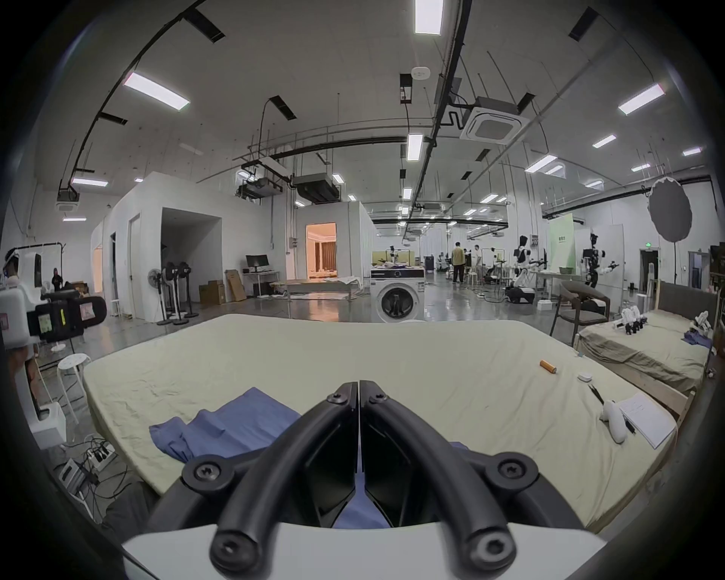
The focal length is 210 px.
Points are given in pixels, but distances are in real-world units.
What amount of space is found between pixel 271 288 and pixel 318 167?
17.891ft

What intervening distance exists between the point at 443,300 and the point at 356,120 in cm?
576.4

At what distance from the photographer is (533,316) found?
3016 mm

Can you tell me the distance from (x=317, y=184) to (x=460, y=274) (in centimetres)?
603.8

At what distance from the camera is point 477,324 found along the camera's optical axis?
3.576 feet

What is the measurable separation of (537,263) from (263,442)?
5.706m

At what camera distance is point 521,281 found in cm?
410.1

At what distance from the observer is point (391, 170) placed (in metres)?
8.284

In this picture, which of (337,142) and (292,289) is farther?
(337,142)

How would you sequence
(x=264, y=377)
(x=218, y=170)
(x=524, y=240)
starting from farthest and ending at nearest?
(x=218, y=170) > (x=524, y=240) > (x=264, y=377)

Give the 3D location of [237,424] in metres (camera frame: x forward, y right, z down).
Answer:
(0.373, -0.286, 0.305)

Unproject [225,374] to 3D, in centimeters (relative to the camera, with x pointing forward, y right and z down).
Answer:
(59.2, -46.4, 28.2)

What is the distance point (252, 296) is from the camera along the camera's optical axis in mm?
6046

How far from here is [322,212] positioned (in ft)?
23.682

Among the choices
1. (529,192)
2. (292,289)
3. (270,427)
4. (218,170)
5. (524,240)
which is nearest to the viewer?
(270,427)

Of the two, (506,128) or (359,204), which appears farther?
(359,204)

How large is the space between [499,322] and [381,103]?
6202 millimetres

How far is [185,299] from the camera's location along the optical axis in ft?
16.791

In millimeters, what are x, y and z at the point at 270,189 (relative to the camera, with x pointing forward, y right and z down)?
(5913, -2905, -3175)

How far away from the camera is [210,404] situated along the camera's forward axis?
0.422 metres

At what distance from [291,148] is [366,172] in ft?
11.385

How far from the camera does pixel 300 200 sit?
7328 millimetres
